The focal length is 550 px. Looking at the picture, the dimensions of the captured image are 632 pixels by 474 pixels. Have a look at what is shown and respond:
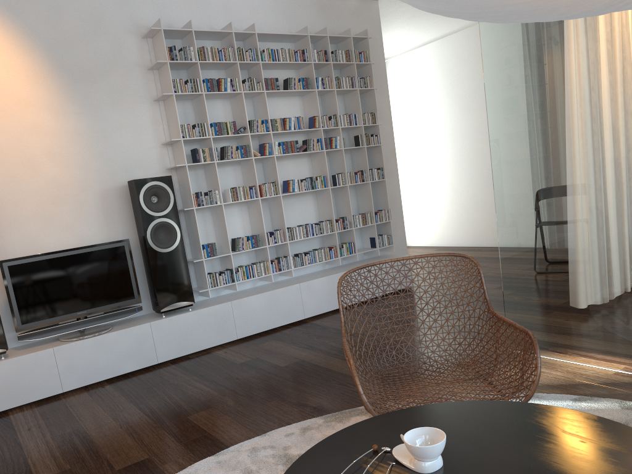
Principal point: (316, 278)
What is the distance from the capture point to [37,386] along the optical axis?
11.4 feet

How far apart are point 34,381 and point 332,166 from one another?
3.04 metres

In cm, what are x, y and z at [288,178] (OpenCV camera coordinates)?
(-24, -89, 487)

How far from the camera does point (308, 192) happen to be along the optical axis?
16.4 feet

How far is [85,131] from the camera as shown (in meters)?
3.89

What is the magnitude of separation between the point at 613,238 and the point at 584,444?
1702mm

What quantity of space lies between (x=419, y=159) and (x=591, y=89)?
17.8 ft

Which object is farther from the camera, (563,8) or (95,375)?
(95,375)

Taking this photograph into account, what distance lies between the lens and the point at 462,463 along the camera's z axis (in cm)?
117

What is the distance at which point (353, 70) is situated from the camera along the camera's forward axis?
4.96m

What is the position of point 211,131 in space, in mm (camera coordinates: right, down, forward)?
(-807, -1129, 4211)

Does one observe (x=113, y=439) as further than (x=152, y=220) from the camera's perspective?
No

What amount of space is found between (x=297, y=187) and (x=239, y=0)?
1.59m

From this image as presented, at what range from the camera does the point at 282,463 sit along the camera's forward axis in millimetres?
2245

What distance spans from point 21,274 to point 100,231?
64 centimetres

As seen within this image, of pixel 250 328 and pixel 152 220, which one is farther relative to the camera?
pixel 250 328

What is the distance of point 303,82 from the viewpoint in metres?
4.67

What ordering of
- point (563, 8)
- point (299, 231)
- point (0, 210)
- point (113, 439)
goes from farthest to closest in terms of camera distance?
point (299, 231)
point (0, 210)
point (113, 439)
point (563, 8)

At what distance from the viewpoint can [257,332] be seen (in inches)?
172

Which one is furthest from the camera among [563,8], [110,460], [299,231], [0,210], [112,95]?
[299,231]

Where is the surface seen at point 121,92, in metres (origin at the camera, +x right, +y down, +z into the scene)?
(-1.43, -1.37, 4.02)

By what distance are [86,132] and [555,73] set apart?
3.07 meters

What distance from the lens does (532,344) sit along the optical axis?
6.72ft
